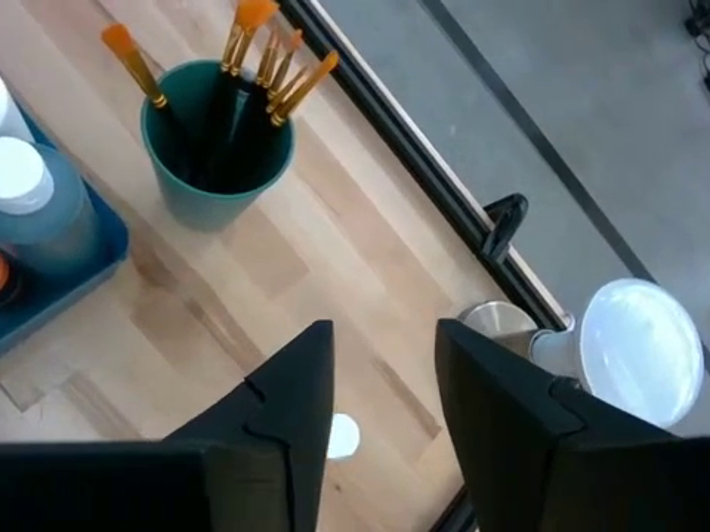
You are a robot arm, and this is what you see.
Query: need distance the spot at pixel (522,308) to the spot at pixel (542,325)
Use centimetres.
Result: 2.4 centimetres
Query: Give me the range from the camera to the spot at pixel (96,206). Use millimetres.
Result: 295 millimetres
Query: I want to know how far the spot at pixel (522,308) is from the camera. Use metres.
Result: 0.468 metres
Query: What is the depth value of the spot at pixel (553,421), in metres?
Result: 0.063 metres
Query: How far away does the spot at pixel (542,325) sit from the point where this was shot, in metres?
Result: 0.463 metres
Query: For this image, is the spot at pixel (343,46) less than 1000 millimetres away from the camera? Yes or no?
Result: yes
